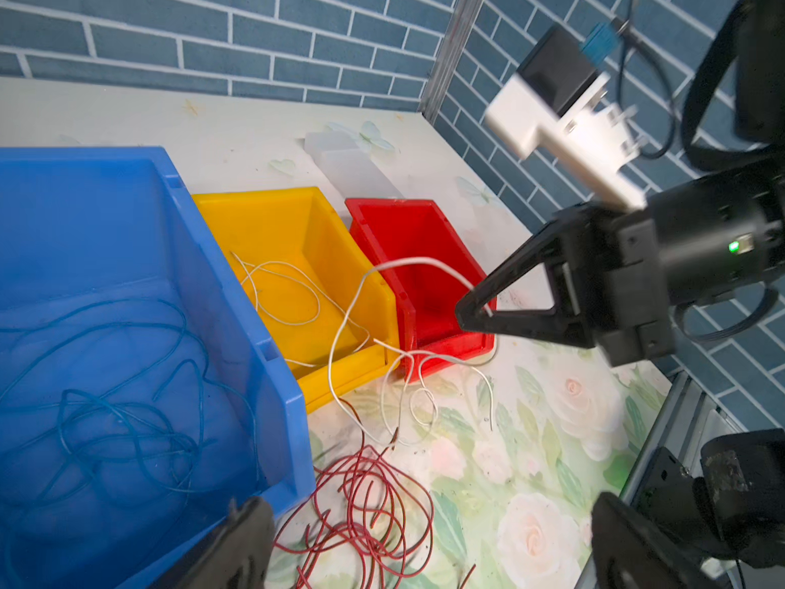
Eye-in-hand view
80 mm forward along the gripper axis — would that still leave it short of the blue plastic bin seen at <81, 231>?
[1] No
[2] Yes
[2]
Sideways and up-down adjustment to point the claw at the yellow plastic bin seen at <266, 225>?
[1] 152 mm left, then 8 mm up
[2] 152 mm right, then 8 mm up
[1]
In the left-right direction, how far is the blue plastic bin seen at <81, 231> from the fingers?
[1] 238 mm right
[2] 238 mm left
[2]
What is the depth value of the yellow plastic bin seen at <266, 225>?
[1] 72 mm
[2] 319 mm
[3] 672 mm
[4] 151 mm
[2]
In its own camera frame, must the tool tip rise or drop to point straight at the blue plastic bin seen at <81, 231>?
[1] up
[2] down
[1]
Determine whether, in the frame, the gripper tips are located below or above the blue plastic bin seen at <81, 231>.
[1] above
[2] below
[2]
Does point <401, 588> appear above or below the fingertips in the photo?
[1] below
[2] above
[1]
